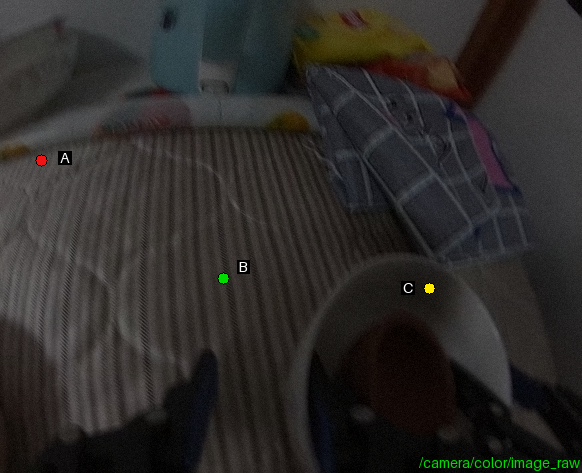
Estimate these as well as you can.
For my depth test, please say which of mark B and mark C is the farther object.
mark B
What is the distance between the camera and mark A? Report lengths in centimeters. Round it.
17 cm
